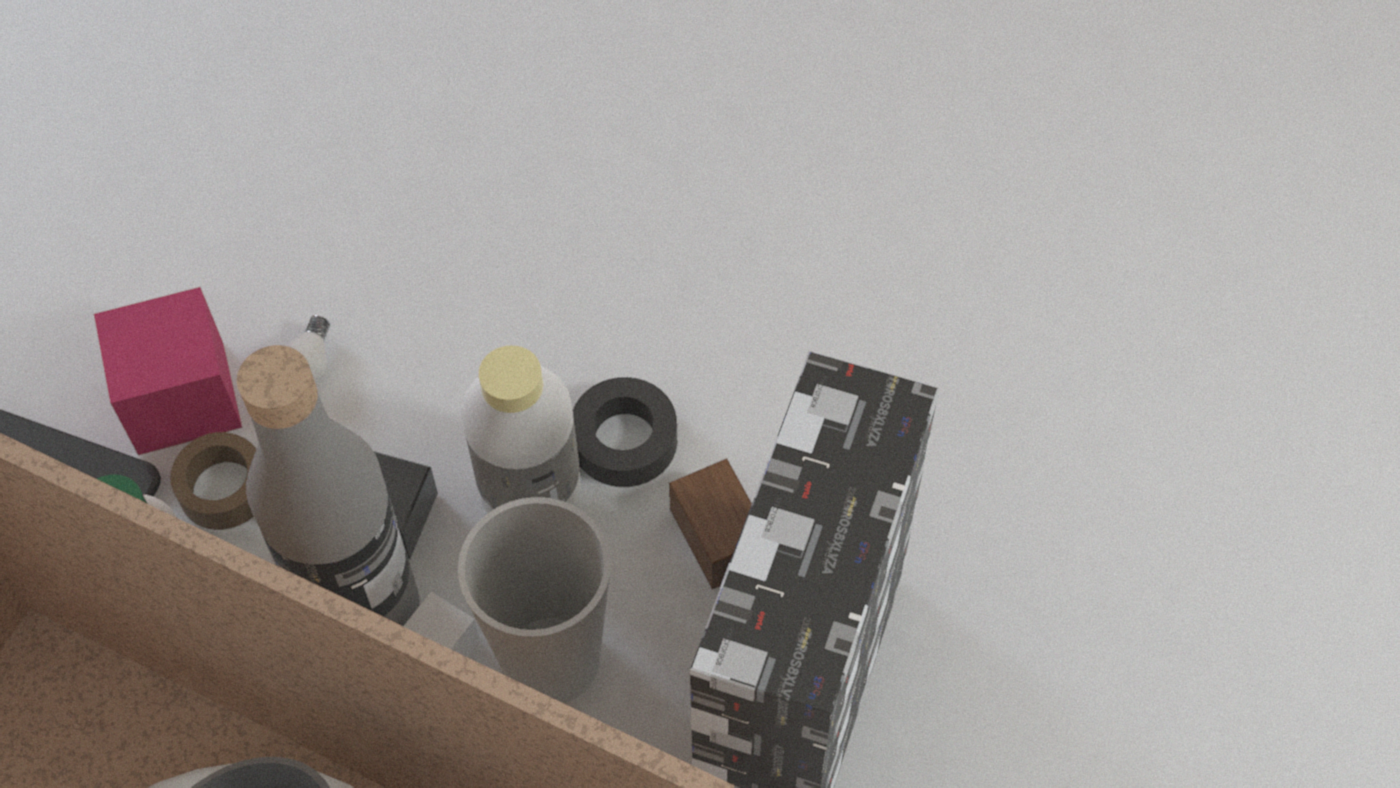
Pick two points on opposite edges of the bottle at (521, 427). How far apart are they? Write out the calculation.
Physical size ≈ 5.3 cm
Opposite edges: (465, 434), (573, 421)
Size in pixels = √((573 - 465)² + (434 - 421)²) = 109 px
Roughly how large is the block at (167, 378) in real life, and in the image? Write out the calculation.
Physical size ≈ 7.7 cm
Opposite edges: (148, 300), (184, 442)
Size in pixels = √((184 - 148)² + (442 - 300)²) = 146 px
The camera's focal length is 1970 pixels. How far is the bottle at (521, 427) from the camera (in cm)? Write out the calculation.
Depth = focal length × physical size / size in pixels = 1970 × 5.3 / 109 = 95.8 cm
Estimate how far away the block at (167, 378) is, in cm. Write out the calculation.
Depth = focal length × physical size / size in pixels = 1970 × 7.7 / 146 = 103.9 cm
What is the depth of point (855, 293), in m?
1.097
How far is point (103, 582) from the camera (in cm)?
88.5
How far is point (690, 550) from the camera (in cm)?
101.8
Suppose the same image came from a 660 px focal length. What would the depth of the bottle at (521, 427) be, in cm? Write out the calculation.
Depth = focal length × physical size / size in pixels = 660 × 5.3 / 109 = 32.1 cm
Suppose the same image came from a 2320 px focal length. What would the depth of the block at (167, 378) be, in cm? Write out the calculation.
Depth = focal length × physical size / size in pixels = 2320 × 7.7 / 146 = 122.4 cm
